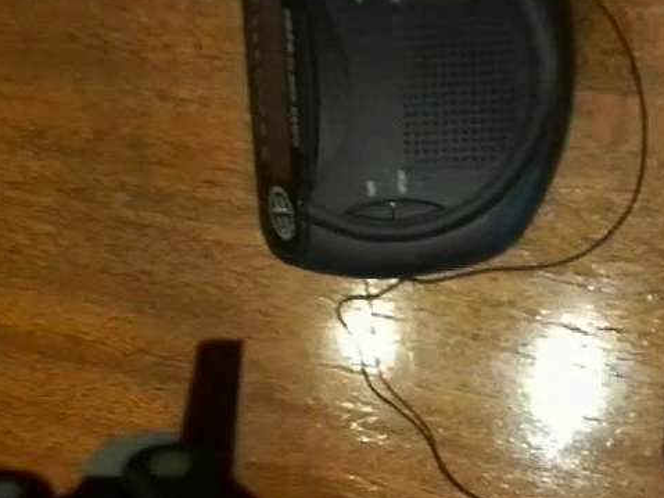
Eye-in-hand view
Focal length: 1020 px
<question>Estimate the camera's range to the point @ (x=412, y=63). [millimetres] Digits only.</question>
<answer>314</answer>
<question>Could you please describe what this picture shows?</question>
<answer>The picture shows a black device with a rounded edge and a grid of small holes lying on a glossy brown wood surface, with a thin dark cord trailing around it, bright light reflections at the lower right, and part of a dark gripper at the lower left.</answer>
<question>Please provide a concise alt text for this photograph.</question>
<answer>A dark electronic device with a speaker grille rests on a shiny wooden surface beside a thin cord.</answer>
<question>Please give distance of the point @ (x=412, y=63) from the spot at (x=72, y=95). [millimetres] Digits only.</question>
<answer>141</answer>
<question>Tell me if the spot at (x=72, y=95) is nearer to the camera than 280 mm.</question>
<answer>no</answer>
